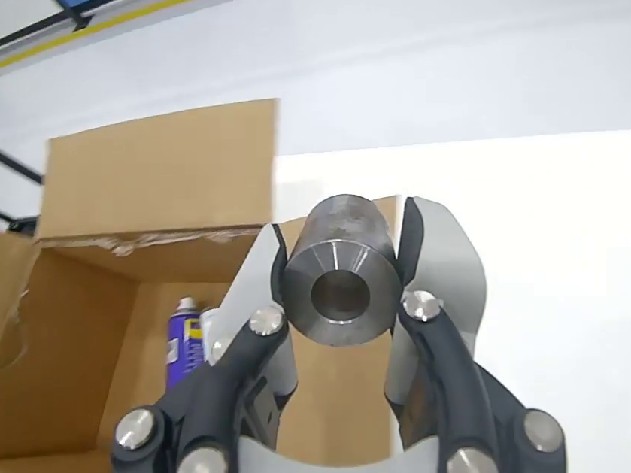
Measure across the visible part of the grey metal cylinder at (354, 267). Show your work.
Physical size ~ 3.3 cm
Edges: (284, 283), (395, 259)
Size in the image = sqrt((395 - 284)**2 + (283 - 259)**2) = 114 px
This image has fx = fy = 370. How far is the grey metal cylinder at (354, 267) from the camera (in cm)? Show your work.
Depth = focal length * physical size / size in the image = 370 * 3.3 / 114 = 10.7 cm
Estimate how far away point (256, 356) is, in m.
0.082
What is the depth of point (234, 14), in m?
1.910
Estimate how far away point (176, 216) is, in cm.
33.6
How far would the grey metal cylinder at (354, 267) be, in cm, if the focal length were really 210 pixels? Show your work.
Depth = focal length * physical size / size in the image = 210 * 3.3 / 114 = 6.1 cm
